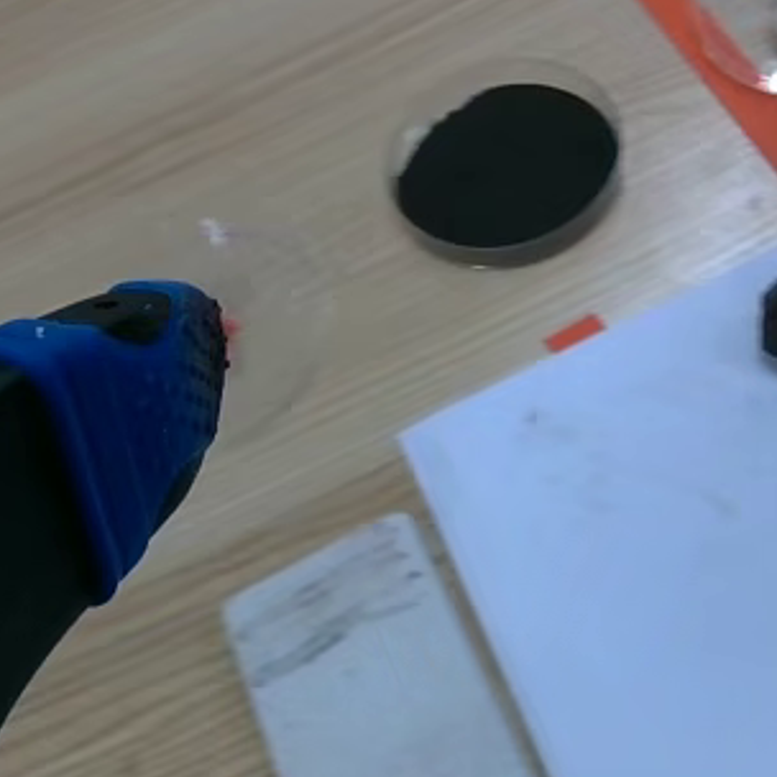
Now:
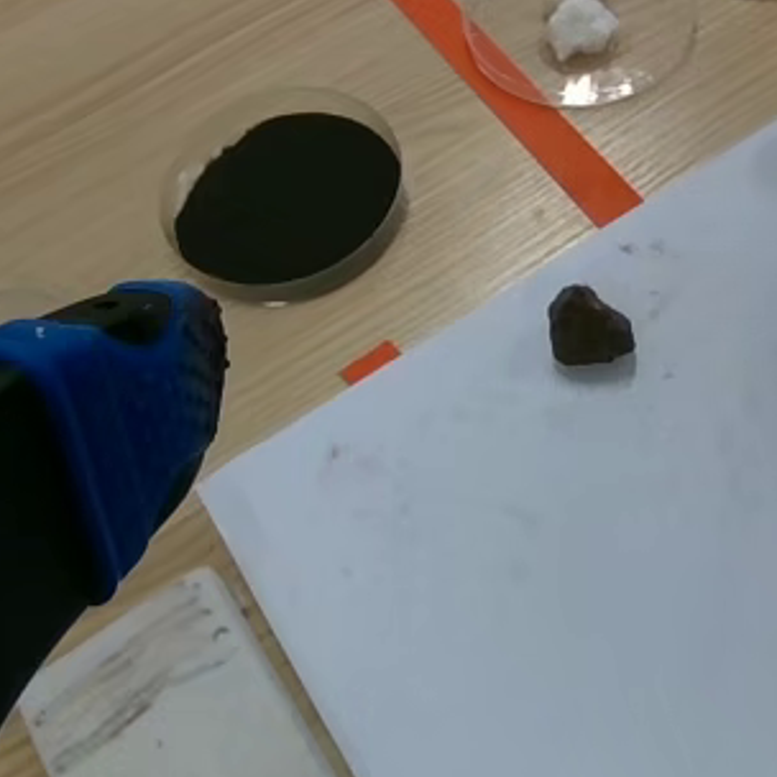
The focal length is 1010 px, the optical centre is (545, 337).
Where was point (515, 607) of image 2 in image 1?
[701, 590]
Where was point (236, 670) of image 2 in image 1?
[425, 614]
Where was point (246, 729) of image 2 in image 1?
[431, 672]
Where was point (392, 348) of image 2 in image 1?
[597, 322]
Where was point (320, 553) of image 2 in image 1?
[513, 513]
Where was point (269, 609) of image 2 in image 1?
[460, 560]
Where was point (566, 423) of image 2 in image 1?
[767, 413]
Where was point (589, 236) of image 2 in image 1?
out of view
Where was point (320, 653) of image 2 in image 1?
[506, 609]
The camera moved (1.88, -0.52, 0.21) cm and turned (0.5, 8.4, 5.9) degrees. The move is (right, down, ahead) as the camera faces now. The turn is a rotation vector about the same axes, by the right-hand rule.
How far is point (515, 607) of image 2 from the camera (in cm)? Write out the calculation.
Match in image 1: (701, 590)
Lens distortion: small
Corrected for the turn = (701, 590) rotated by (-0.5, -8.4, -5.9) degrees = (577, 586)
Disparity in x = 577 - 515 = 62 px
Pixels from centre = 577 - 545 = 32 px
Depth = (focal length × move right - pixels from centre × move ahead) / disparity = (1010 × 1.88 - 32 × 0.21) / 62 = (1898.8 - 6.72) / 62 = 1892.08 / 62 = 30.5 cm
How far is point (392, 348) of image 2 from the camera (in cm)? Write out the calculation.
Match in image 1: (597, 322)
Lens distortion: small
Corrected for the turn = (597, 322) rotated by (-0.5, -8.4, -5.9) degrees = (447, 333)
Disparity in x = 447 - 392 = 55 px
Pixels from centre = 447 - 545 = -98 px
Depth = (focal length × move right - pixels from centre × move ahead) / disparity = (1010 × 1.88 - (-98) × 0.21) / 55 = (1898.8 - (-20.58)) / 55 = 1919.38 / 55 = 34.9 cm
